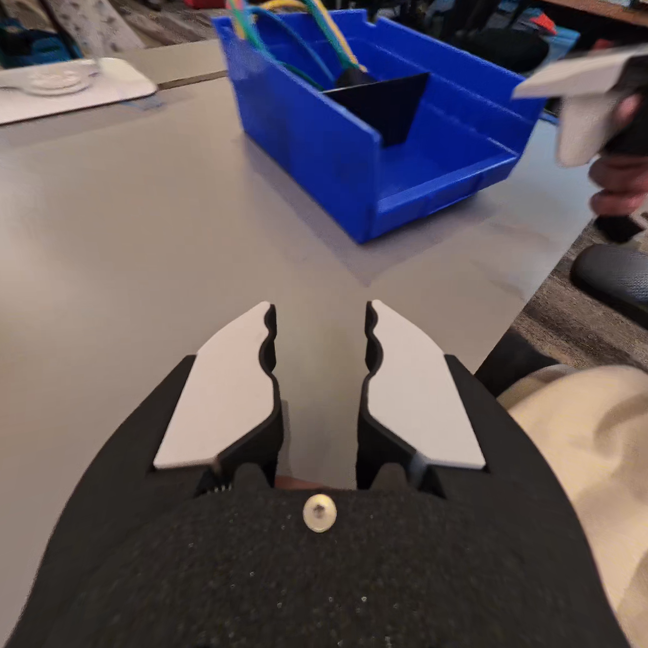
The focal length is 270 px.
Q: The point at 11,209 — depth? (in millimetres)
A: 259 millimetres
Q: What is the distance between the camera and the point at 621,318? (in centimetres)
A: 115 centimetres
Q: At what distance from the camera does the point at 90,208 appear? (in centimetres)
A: 27 centimetres
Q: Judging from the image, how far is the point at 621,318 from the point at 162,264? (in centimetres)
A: 167 centimetres
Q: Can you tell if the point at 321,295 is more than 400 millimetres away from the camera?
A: No
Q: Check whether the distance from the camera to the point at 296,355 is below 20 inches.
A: Yes
